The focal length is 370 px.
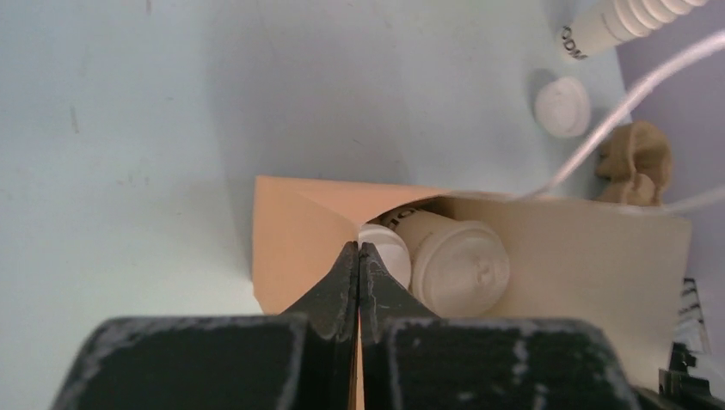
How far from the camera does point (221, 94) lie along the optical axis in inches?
15.60

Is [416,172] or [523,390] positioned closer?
[523,390]

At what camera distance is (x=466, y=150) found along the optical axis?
0.520 m

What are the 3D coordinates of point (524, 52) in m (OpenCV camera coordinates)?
(0.263, -0.249, 0.597)

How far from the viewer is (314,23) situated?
45.2 centimetres

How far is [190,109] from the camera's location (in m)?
0.381

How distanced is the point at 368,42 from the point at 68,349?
0.456m

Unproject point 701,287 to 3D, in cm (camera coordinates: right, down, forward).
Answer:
(64.2, 15.7, 69.0)

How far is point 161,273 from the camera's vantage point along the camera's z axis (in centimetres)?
35.1

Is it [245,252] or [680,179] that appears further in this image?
[680,179]

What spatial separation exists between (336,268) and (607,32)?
2.154ft

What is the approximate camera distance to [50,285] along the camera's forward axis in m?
0.316

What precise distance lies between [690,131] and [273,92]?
74.7cm

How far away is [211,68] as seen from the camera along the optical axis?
0.396 metres

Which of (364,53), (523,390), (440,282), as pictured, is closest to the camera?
(523,390)

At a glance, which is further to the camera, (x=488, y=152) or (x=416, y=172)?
(x=488, y=152)

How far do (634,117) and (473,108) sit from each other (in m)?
0.455

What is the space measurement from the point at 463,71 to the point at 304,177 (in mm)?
295

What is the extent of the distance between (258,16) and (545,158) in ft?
1.521

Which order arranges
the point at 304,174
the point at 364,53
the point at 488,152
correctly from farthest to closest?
the point at 488,152 → the point at 364,53 → the point at 304,174

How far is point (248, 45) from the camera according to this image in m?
0.416

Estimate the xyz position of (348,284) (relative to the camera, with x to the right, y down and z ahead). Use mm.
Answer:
(-4, 21, 98)

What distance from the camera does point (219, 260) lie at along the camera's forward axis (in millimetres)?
374
